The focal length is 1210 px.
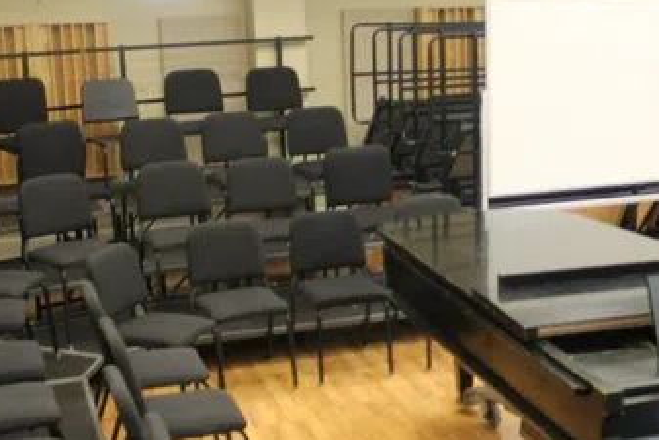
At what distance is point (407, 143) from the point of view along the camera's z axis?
8389 mm

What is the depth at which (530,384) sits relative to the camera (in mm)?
3533

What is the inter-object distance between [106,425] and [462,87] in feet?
16.7

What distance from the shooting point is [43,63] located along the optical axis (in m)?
9.36

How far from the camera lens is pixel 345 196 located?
6.91 m

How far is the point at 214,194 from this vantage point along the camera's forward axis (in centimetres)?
793

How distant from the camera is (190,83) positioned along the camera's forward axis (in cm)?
875

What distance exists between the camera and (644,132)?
6379mm

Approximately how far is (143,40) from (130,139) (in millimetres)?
2222

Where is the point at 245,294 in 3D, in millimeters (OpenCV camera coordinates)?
(-403, 360, 5844)

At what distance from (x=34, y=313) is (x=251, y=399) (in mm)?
1522

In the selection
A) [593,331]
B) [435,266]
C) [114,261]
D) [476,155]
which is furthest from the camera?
[476,155]

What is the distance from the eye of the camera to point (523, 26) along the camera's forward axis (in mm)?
6118

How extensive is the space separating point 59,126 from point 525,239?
11.8ft

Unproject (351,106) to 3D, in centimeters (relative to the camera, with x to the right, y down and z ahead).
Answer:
(18, -93, 1005)

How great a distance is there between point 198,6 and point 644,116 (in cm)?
440

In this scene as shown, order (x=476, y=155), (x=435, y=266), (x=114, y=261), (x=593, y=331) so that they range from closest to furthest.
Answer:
(x=593, y=331)
(x=435, y=266)
(x=114, y=261)
(x=476, y=155)

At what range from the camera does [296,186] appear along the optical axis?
7.17 m

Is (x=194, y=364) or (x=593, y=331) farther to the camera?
(x=194, y=364)

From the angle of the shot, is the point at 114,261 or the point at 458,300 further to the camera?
the point at 114,261

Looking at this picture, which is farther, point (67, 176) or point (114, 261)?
point (67, 176)

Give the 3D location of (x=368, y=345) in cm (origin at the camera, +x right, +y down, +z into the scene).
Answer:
(22, 69, 663)

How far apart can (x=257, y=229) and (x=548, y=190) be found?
153 centimetres
